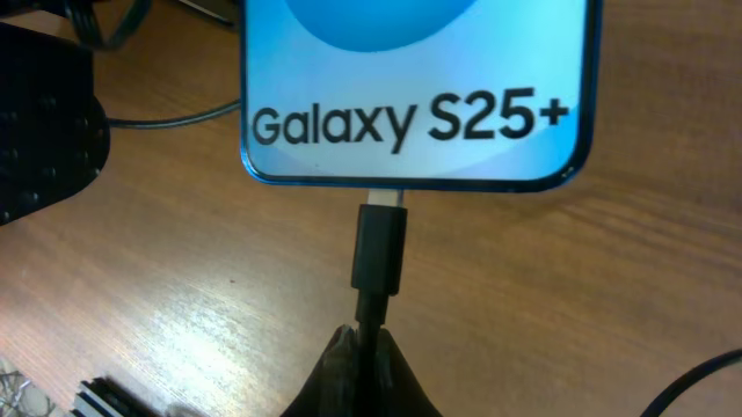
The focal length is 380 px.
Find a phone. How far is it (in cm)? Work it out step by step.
Position in the image: (410, 93)
Endpoints: (242, 96), (595, 96)
Size in the image = 595 − 242 = 353 px
Real size ≈ 7.4 cm
Distance from the camera = focal length × real size / size in the image = 380 × 7.4 / 353 = 8.0 cm
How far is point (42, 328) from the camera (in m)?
0.481
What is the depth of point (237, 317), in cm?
37.8
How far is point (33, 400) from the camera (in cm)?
147.1
